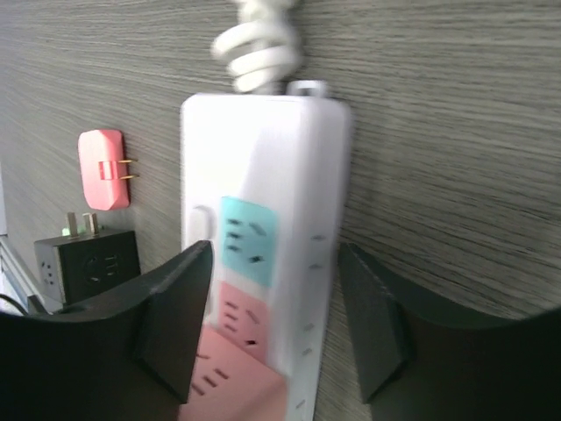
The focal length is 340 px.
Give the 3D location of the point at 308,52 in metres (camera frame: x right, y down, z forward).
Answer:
(0.012, -0.069, 0.150)

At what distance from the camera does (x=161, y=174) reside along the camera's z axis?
9.61 inches

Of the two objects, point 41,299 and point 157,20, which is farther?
point 41,299

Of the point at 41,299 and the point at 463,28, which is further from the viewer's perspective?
the point at 41,299

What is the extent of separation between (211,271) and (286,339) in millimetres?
44

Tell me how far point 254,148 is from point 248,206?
24 mm

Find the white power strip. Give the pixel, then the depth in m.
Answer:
(280, 149), 0.130 m

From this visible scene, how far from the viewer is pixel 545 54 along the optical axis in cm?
9.9

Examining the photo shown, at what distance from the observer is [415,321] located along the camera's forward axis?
0.07 metres

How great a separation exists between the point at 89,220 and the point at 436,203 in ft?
0.87

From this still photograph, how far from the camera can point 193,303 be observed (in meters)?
0.12

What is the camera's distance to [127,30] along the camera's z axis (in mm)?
247

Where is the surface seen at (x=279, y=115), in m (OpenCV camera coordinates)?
(-0.001, -0.035, 0.129)

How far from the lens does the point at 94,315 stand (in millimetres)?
69

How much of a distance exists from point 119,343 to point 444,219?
4.31 inches

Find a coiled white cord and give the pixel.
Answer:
[259, 45]

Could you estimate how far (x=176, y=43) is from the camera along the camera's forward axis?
21.1 cm

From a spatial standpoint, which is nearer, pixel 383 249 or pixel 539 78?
pixel 539 78

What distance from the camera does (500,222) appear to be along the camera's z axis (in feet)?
0.37
